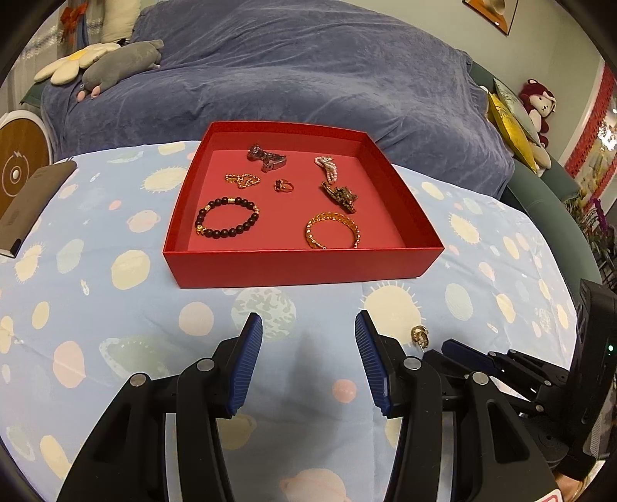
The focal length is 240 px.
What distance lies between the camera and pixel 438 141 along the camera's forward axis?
738mm

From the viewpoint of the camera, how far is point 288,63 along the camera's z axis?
2.532 feet

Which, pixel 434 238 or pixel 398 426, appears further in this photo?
pixel 434 238

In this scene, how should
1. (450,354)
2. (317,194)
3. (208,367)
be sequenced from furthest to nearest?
(317,194), (450,354), (208,367)

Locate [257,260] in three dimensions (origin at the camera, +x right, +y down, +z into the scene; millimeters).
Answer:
(-38, 0, 168)

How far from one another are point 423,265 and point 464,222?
0.202 metres

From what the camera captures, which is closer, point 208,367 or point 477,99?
point 208,367

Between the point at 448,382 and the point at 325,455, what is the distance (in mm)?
117

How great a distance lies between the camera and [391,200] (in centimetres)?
28.5

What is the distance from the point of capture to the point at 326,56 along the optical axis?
2.572ft

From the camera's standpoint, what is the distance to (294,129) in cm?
31.5

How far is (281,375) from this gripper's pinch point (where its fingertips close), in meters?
0.061

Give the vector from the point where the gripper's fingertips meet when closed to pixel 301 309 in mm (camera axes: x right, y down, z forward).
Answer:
(-7, 7, 65)

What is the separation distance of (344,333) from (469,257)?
229 mm

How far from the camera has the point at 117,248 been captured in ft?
0.615

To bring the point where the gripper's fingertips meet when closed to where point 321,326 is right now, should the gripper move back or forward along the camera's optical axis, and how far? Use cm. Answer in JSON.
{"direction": "forward", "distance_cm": 6.0}

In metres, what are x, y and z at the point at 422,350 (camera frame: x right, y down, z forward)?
(0.104, 0.083, 0.192)

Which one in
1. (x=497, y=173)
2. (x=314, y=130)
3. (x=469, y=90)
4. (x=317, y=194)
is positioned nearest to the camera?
(x=317, y=194)

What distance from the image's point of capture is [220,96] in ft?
1.934

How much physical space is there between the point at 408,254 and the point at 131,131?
36.71 inches

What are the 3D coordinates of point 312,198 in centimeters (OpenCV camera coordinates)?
(0.4, -7.4, 28.5)

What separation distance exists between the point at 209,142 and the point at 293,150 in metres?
0.128

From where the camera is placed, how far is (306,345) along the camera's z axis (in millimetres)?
178

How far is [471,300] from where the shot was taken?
239mm

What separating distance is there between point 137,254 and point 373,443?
0.266 m

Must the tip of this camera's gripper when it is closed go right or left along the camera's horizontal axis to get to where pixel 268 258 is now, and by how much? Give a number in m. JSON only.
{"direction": "left", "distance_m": 0.029}

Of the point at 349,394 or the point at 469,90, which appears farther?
the point at 469,90
